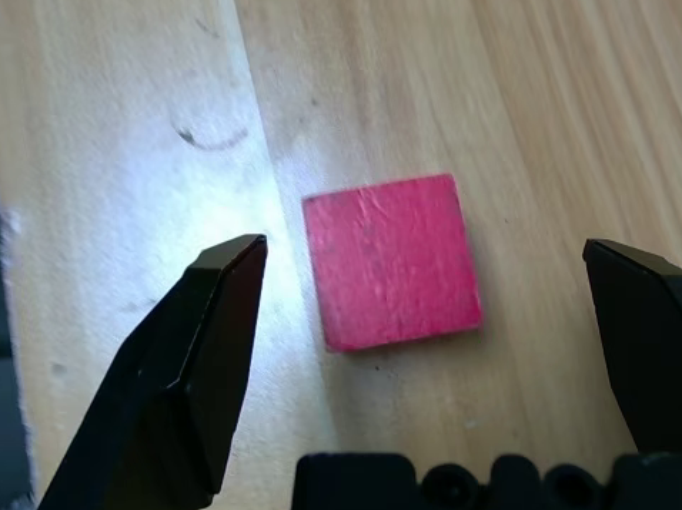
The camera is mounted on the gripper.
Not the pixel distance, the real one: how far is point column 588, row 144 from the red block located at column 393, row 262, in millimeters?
approximately 85 mm

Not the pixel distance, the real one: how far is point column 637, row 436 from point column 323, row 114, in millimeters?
approximately 130 mm

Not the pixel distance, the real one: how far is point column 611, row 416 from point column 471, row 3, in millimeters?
approximately 141 mm

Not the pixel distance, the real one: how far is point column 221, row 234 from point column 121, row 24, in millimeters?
approximately 83 mm

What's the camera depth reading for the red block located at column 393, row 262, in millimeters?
approximately 141 mm

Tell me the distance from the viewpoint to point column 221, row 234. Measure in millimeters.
approximately 180 mm

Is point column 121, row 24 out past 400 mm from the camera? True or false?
false

